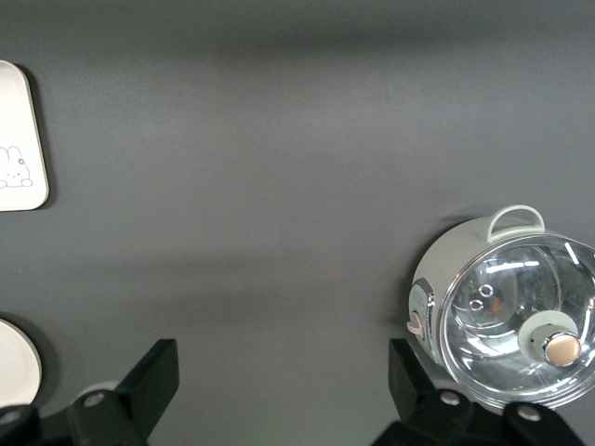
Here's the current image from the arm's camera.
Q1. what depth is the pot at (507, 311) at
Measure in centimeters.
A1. Its depth is about 53.4 cm.

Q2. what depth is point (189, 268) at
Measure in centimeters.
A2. Its depth is about 58.7 cm.

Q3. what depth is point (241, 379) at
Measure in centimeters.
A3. Its depth is about 62.5 cm.

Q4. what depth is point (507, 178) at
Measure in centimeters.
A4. Its depth is about 55.0 cm.

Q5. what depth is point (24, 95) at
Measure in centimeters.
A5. Its depth is about 53.4 cm.

